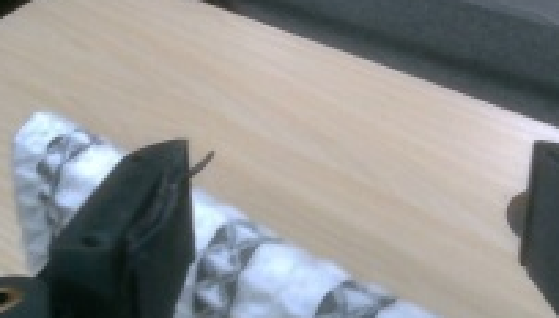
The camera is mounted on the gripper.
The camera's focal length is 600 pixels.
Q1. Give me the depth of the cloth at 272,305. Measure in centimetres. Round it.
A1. Depth: 14 cm.

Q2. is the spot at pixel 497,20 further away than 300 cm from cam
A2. no

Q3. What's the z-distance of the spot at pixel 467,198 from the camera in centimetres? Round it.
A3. About 40 cm from the camera.

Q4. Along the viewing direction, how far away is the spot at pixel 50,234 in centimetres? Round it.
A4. Roughly 20 cm.

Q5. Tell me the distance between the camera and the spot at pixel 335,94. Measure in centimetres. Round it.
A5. Looks like 48 cm.

